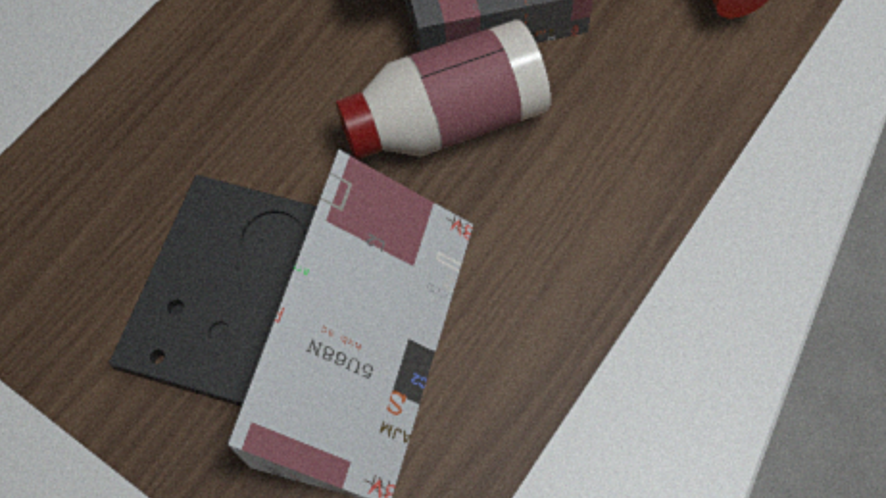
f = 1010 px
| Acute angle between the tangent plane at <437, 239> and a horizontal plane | 36 deg |
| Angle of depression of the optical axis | 66 deg |
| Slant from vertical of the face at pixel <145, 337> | 90 deg |
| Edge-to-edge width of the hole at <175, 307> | 0.8 cm |
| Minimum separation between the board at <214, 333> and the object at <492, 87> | 2.7 cm |
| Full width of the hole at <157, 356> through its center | 0.7 cm |
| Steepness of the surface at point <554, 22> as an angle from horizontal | 90 deg |
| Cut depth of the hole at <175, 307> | 0.7 cm |
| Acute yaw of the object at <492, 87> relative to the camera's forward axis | 73 deg |
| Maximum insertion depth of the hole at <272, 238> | 0.3 cm |
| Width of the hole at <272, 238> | 2.9 cm |
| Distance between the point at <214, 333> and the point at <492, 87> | 17.1 cm |
